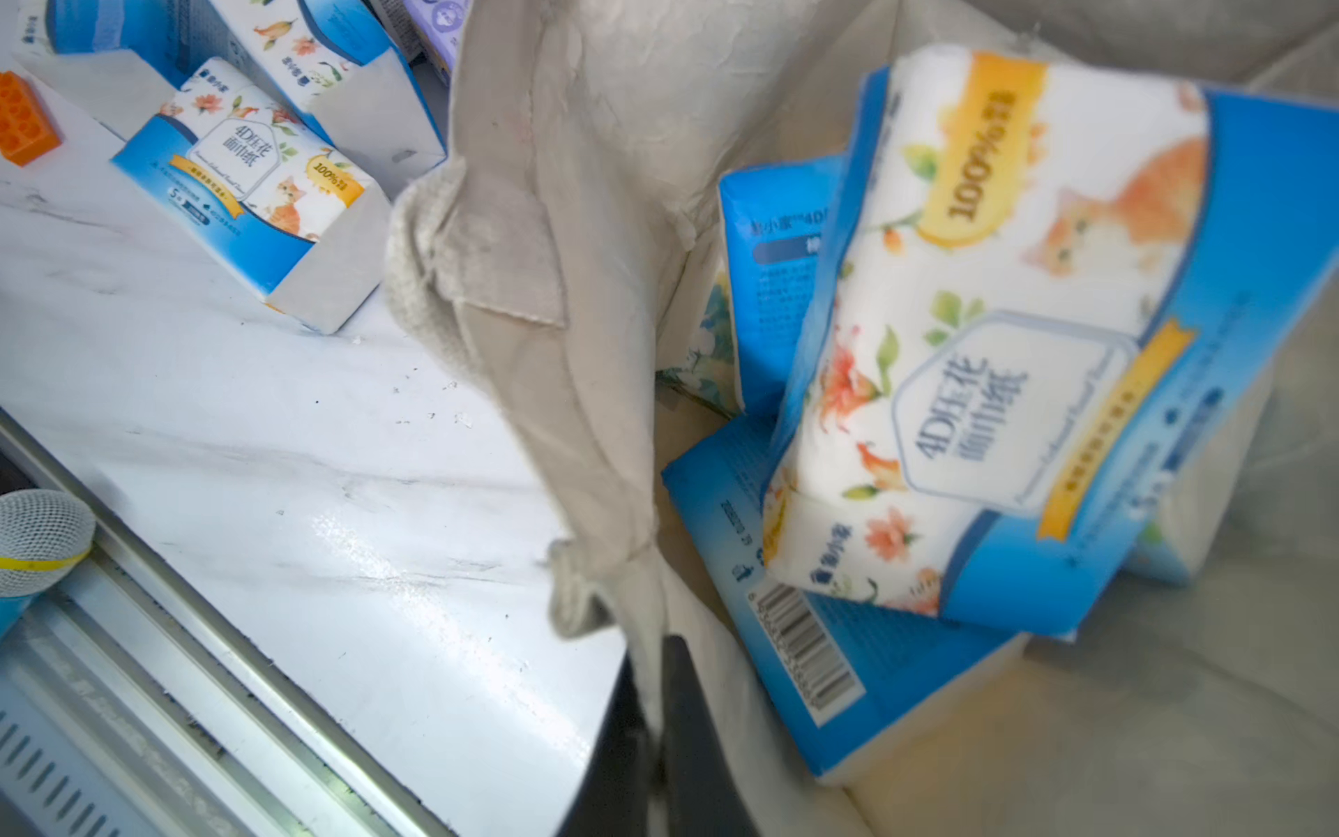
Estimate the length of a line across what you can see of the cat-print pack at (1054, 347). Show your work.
Physical size ≈ 12.0 cm
Edges: (998, 626), (1110, 72)
Size in pixels = √((1110 − 998)² + (626 − 72)²) = 565 px
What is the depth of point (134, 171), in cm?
26.9
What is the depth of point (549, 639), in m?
0.30
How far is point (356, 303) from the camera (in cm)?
32.4
